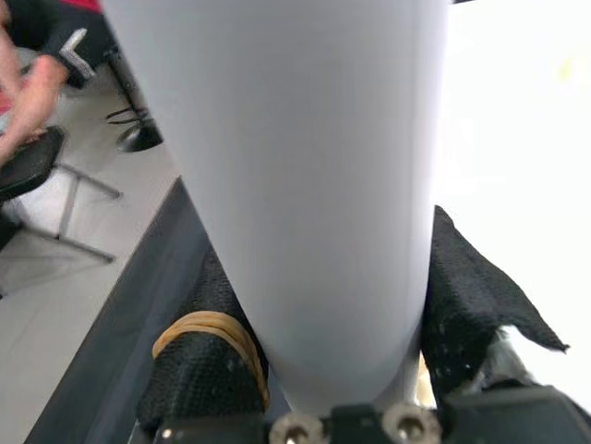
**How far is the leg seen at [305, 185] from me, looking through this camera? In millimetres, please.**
I'd say 54 mm.

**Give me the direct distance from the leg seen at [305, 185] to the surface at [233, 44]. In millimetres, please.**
Looks like 21 mm.

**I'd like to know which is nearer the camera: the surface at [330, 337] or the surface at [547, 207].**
The surface at [330, 337].

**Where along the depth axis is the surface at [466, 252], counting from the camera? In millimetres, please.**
Maybe 68 mm.

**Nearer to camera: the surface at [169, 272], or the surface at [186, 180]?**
the surface at [186, 180]

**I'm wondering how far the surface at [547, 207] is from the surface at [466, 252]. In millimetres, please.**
I get 288 mm.

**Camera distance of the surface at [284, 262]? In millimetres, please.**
Roughly 59 mm.

